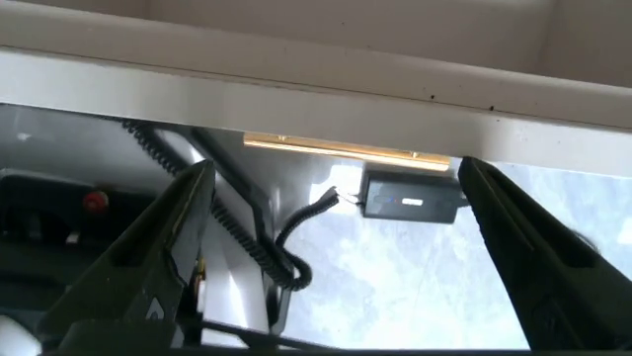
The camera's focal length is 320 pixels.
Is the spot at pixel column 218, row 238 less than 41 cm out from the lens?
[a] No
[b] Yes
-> [a] No
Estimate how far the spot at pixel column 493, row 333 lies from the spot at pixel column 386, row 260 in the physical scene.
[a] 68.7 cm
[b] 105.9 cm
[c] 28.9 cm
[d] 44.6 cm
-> [d] 44.6 cm
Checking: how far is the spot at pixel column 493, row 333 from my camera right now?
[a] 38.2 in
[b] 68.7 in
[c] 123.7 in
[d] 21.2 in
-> [a] 38.2 in
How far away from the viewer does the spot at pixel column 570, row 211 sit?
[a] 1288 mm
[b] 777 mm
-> [b] 777 mm
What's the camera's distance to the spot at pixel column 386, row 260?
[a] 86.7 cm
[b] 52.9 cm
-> [a] 86.7 cm
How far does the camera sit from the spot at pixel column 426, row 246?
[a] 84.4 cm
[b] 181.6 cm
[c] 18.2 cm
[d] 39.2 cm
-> [a] 84.4 cm
